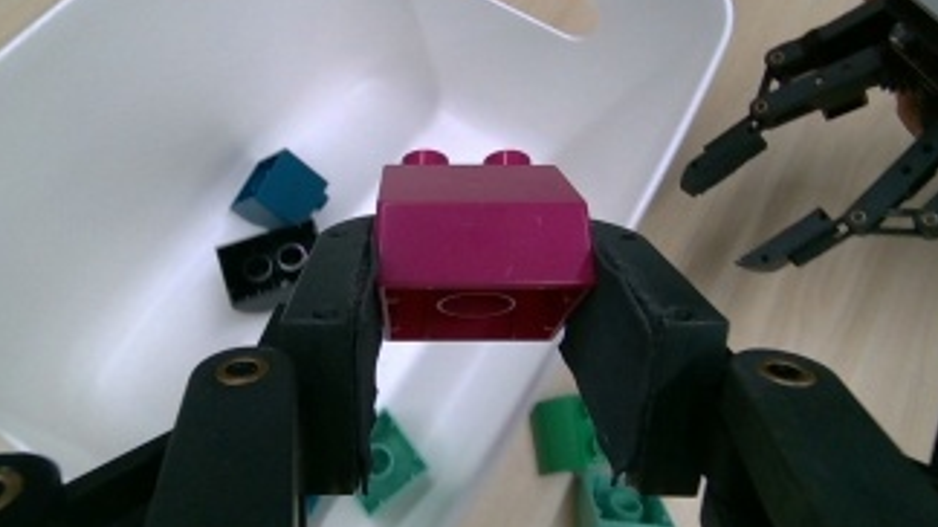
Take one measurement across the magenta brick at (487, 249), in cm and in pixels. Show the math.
Physical size ~ 3.2 cm
Edge pixels: (377, 249), (592, 249)
Size in pixels = 592 - 377 = 215 px
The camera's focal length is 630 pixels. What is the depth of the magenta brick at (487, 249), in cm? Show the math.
Distance from the camera = focal length * physical size / size in pixels = 630 * 3.2 / 215 = 9.4 cm
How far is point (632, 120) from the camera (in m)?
0.27
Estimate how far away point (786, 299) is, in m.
0.32
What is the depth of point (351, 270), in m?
0.09
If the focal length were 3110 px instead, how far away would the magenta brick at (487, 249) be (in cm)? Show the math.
Distance from the camera = focal length * physical size / size in pixels = 3110 * 3.2 / 215 = 46.3 cm
